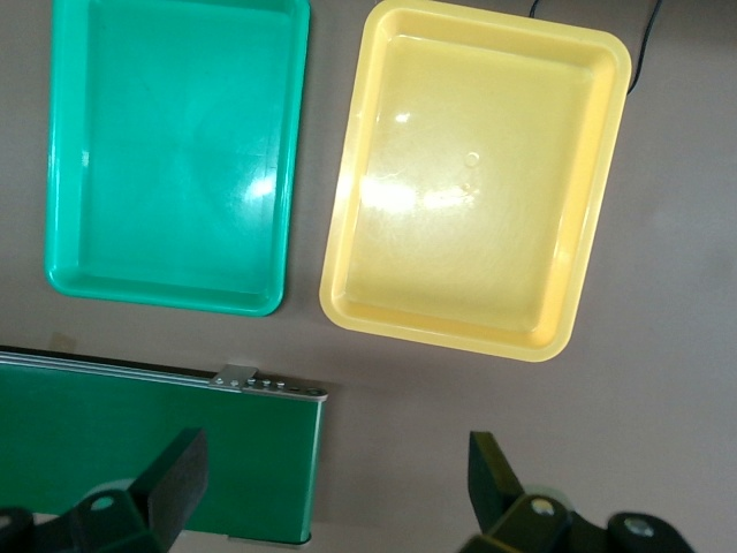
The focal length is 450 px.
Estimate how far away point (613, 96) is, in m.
0.434
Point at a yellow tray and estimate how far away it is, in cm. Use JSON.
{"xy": [472, 186], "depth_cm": 47.2}
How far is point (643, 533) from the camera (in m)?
0.092
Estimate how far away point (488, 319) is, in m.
0.487
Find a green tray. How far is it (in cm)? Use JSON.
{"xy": [174, 151], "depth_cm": 47.4}
